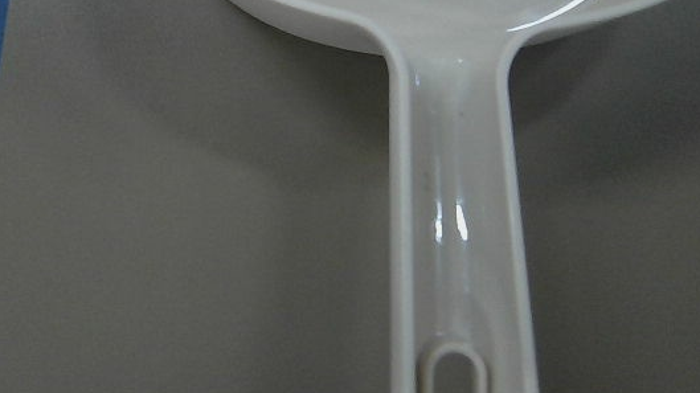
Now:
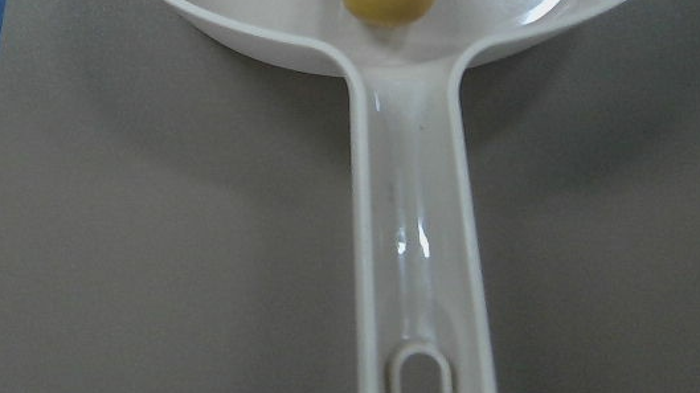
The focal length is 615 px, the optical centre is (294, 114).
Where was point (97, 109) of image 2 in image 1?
[110, 99]
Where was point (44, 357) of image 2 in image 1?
[55, 358]
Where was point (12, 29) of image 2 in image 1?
[19, 12]
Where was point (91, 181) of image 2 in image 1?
[105, 175]
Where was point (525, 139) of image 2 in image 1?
[556, 139]
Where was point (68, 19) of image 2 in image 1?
[79, 2]
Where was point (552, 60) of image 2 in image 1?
[585, 58]
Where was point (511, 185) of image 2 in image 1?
[540, 187]
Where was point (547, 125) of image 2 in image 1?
[578, 125]
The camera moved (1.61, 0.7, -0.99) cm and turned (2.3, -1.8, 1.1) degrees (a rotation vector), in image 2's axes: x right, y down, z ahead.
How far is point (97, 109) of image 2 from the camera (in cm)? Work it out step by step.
Match in image 1: (110, 99)
Lens distortion: small
Corrected for the turn = (110, 99) rotated by (-2.3, 1.8, -1.1) degrees = (131, 127)
Shift in x = 131 - 97 = 34 px
Pixels from centre = 131 - 294 = -163 px
Depth = (focal length * move right - pixels from centre * move ahead) / shift = (615 * 1.61 - (-163) * (-0.99)) / 34 = (990.15 - 161.37) / 34 = 828.78 / 34 = 24.4 cm
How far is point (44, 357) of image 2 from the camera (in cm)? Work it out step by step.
Match in image 1: (55, 358)
Lens distortion: small
Corrected for the turn = (55, 358) rotated by (-2.3, 1.8, -1.1) degrees = (78, 388)
Shift in x = 78 - 44 = 34 px
Pixels from centre = 78 - 294 = -216 px
Depth = (focal length * move right - pixels from centre * move ahead) / shift = (615 * 1.61 - (-216) * (-0.99)) / 34 = (990.15 - 213.84) / 34 = 776.31 / 34 = 22.8 cm
